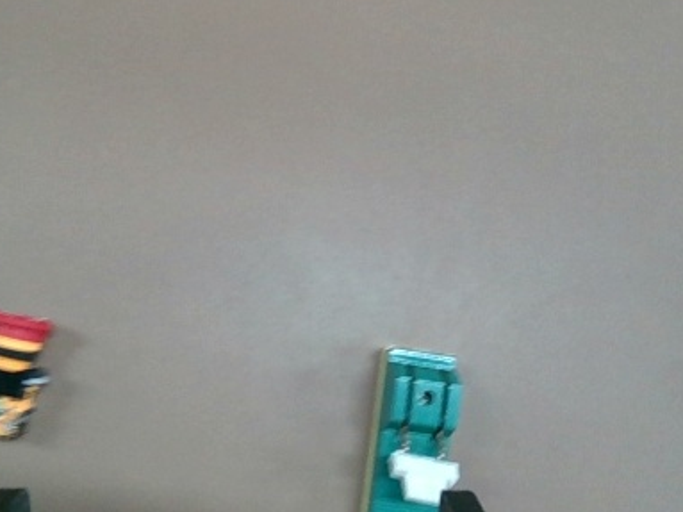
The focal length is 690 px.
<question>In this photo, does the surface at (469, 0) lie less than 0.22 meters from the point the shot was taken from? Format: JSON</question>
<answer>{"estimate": false}</answer>
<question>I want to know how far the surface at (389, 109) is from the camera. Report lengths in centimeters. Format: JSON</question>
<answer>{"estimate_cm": 49.5}</answer>
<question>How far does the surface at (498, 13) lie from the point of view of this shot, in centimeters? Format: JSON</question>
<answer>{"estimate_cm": 52.0}</answer>
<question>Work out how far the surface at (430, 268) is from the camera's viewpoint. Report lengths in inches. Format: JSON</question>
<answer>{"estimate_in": 18.9}</answer>
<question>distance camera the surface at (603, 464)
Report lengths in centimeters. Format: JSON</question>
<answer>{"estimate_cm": 47.6}</answer>
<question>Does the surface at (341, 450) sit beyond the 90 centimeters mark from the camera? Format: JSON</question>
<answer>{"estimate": false}</answer>
